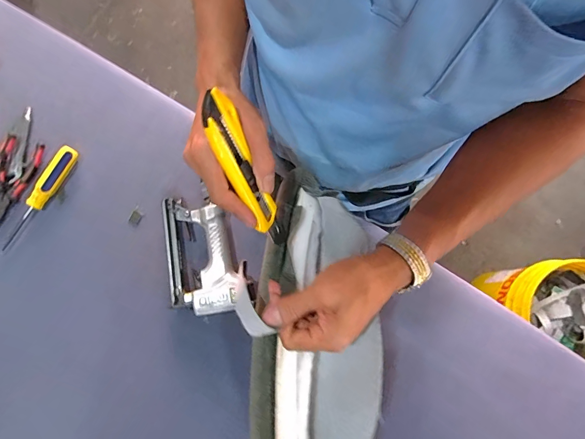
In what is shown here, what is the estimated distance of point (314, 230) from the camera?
37.7 cm

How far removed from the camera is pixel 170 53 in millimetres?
1396

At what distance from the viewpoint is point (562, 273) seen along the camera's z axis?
1.05 meters

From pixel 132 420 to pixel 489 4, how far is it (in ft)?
2.28

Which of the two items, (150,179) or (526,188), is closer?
(526,188)

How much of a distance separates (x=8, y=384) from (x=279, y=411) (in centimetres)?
47.7

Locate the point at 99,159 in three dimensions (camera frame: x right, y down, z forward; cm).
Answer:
(-33.4, -10.3, 57.0)

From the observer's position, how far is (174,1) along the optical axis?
1438 millimetres

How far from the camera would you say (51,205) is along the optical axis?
55.5 cm

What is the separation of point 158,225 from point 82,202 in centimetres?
13.2

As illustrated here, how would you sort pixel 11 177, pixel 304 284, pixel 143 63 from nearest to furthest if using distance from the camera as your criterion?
pixel 304 284 < pixel 11 177 < pixel 143 63

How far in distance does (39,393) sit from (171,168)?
0.43 metres

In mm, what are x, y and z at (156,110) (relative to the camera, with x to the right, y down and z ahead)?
(-245, -197, 601)

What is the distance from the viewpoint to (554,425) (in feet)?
1.86

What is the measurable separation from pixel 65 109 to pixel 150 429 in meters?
0.57

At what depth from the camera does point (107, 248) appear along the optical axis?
21.74 inches

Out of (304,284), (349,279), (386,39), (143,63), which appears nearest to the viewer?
(386,39)

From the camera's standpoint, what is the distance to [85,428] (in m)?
0.55

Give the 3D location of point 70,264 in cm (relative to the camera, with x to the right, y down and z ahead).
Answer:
(-36.7, 7.5, 54.1)

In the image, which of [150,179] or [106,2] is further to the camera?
[106,2]

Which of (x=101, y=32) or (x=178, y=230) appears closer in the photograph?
(x=178, y=230)

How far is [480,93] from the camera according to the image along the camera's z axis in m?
0.26

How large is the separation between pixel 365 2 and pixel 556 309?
1.09 metres
